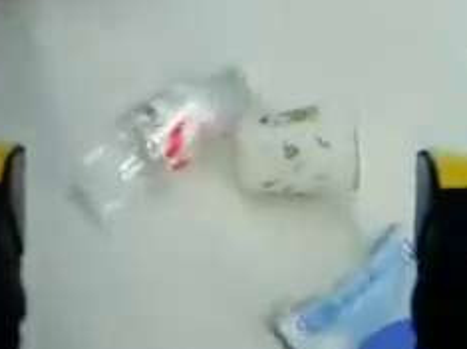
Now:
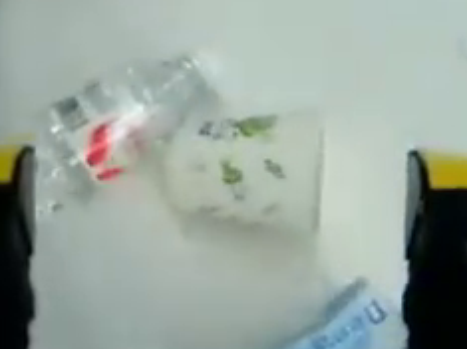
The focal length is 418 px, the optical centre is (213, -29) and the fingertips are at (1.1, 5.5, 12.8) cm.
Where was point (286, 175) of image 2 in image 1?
[332, 147]
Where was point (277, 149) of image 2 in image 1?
[323, 129]
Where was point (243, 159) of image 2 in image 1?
[298, 138]
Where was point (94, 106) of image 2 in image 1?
[169, 108]
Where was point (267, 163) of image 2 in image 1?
[317, 139]
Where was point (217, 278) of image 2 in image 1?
[279, 238]
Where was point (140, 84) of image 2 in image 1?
[203, 88]
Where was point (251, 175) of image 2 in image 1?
[305, 150]
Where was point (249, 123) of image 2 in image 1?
[296, 113]
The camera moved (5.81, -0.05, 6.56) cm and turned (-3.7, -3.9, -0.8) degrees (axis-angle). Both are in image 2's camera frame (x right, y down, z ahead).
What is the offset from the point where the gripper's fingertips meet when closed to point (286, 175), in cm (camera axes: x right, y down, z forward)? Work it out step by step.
In image 1: (332, 147)
Lens distortion: too large to triangulate
Depth ≈ 18.2 cm
Right of the camera ≈ 3.5 cm
Down from the camera ≈ 9.9 cm
Offset = (right, down, depth) - fingertips = (3.5, 9.9, 18.2) - (1.1, 5.5, 12.8) = (2.4, 4.4, 5.4) cm
Between the fingers? no
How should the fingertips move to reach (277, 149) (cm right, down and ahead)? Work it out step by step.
In image 1: (323, 129)
Lens distortion: too large to triangulate
Depth ≈ 19.1 cm
Right of the camera ≈ 3.1 cm
Down from the camera ≈ 8.8 cm
Offset = (right, down, depth) - fingertips = (3.1, 8.8, 19.1) - (1.1, 5.5, 12.8) = (2.0, 3.3, 6.3) cm
Between the fingers? no
